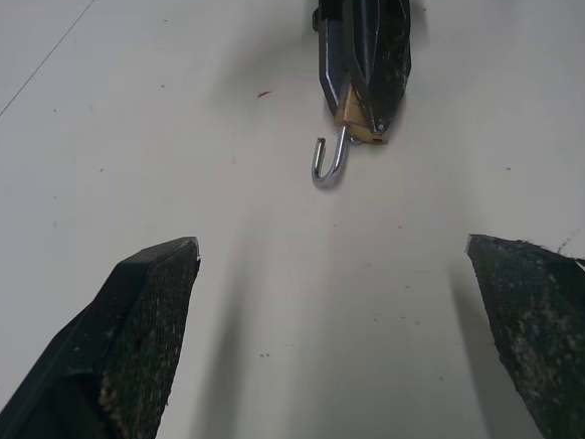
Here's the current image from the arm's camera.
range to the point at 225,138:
8 in
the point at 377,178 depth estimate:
6 in
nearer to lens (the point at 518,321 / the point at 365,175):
The point at 518,321
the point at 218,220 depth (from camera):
7 in
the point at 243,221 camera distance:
7 in
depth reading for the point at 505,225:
5 in
